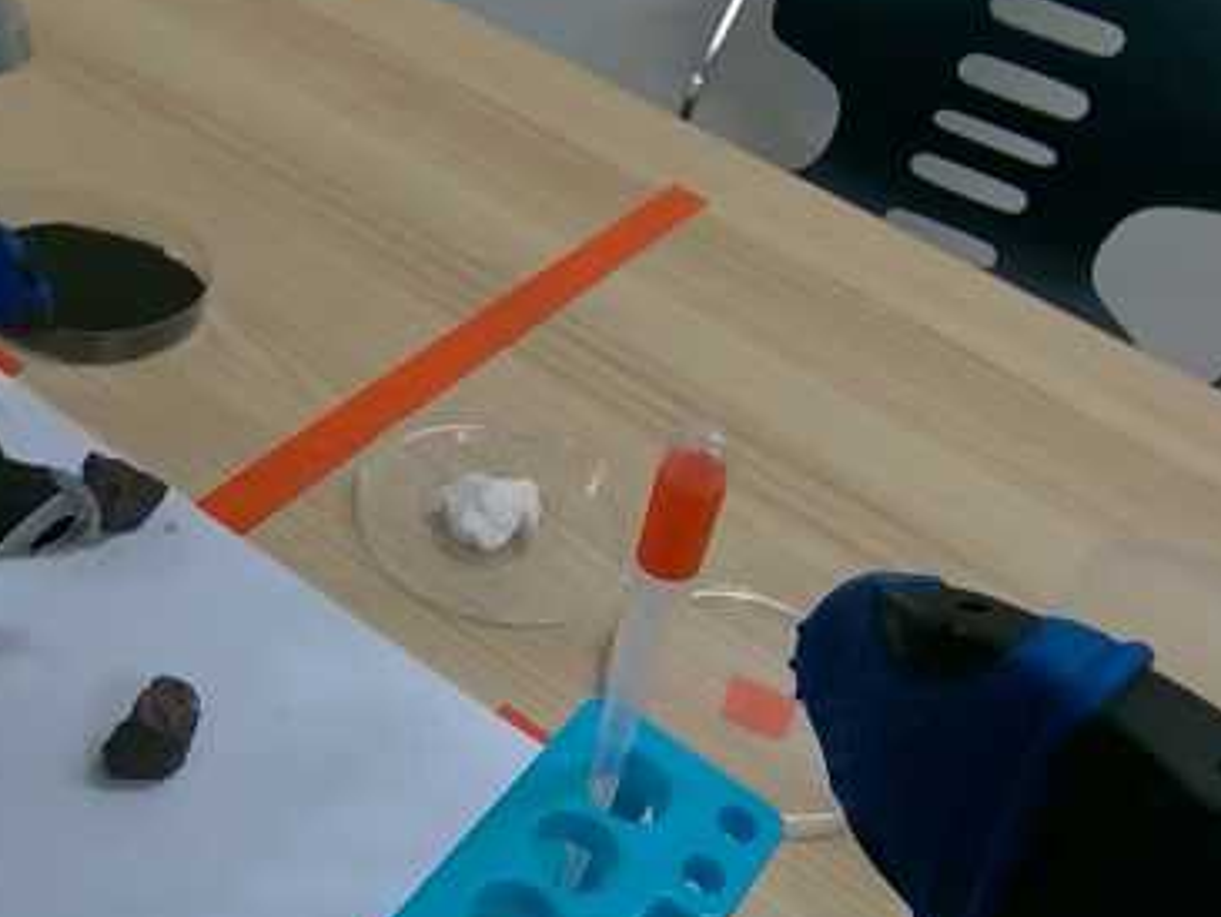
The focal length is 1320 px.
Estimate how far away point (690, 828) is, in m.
0.270
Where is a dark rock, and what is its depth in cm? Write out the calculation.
Location: (155, 734)
Edges: (120, 783), (192, 690)
Apparent size = √((192 - 120)² + (783 - 690)²) = 118 px
Physical size ≈ 3.0 cm
Depth = focal length × physical size / apparent size = 1320 × 3.0 / 118 = 33.6 cm
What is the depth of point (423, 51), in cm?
65.3
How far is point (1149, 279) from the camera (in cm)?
155.7
